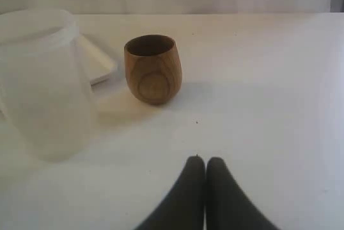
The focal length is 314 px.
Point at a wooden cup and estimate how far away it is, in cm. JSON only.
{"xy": [153, 68], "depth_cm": 41.9}
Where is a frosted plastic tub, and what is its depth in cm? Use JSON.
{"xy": [39, 79], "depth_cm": 31.1}
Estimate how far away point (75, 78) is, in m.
0.34
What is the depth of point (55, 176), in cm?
36.1
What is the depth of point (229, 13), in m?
0.78
